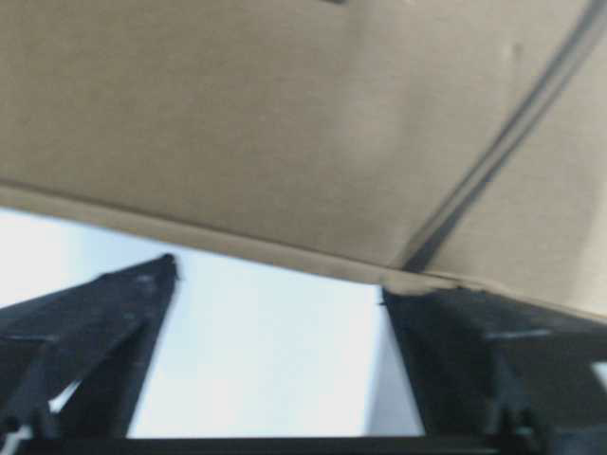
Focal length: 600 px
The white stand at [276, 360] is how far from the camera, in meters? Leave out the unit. 0.28
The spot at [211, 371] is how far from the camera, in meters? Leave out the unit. 0.28
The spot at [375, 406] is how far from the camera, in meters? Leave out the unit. 0.28
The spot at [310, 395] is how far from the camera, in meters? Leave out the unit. 0.28
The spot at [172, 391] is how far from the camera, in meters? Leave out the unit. 0.29
